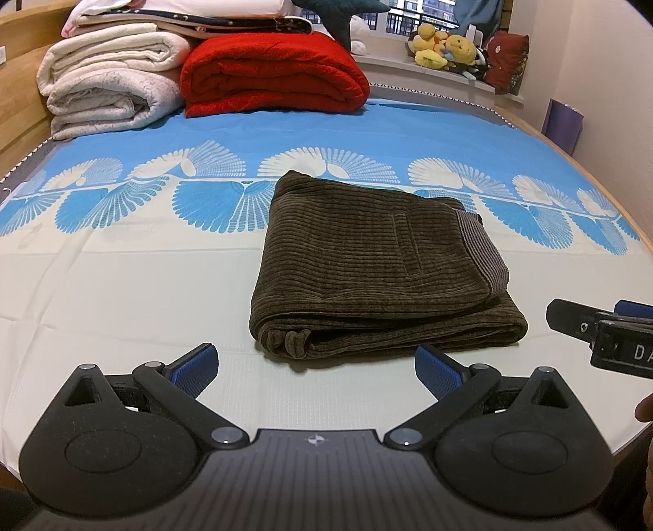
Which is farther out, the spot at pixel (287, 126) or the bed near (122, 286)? The spot at pixel (287, 126).
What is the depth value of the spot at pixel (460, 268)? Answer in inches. Around 12.5 inches.
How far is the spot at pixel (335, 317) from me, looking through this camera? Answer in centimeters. Around 27.9 centimeters.
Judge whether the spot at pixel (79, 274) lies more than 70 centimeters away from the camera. No.
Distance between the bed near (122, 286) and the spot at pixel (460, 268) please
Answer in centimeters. Around 41.9 centimeters.
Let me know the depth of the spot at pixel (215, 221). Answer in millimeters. Around 446 millimeters.
